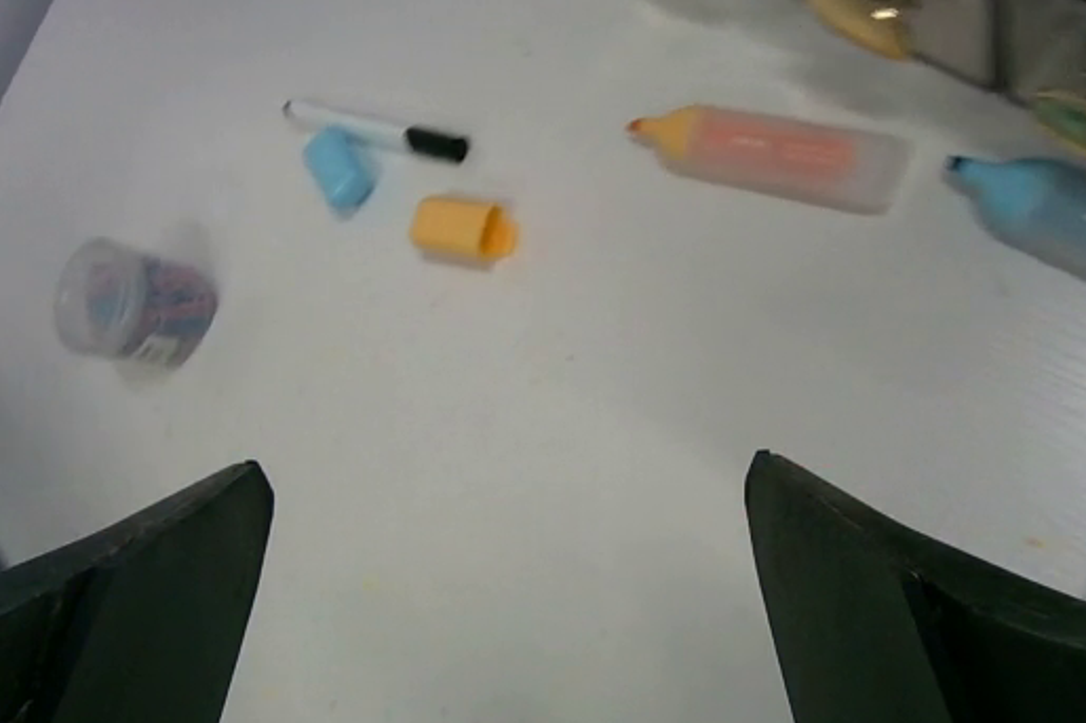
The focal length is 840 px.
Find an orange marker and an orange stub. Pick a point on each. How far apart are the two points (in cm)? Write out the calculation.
Orange marker: at (774, 148), depth ~ 28.5 cm
Orange stub: at (462, 230), depth ~ 34.1 cm
Gap across the image ~ 11.3 cm
Depth gap = 34.1 - 28.5 = 5.6 cm
Distance = sqrt(gap across the image**2 + depth gap**2) = sqrt(11.3**2 + 5.6**2) = 12.6 cm
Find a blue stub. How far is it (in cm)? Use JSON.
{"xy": [340, 169], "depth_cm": 38.7}
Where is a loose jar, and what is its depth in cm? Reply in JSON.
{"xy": [136, 300], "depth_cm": 40.2}
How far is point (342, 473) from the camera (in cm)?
36.6
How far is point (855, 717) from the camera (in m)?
0.100
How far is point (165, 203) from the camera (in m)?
0.482
